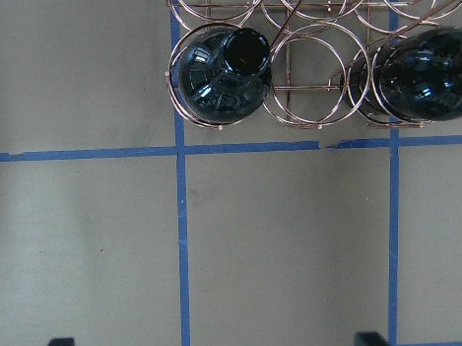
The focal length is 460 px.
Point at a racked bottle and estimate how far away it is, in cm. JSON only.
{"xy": [225, 71], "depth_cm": 25.3}
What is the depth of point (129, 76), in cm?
49.7
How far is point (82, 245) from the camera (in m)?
0.514
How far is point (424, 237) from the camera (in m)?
0.514
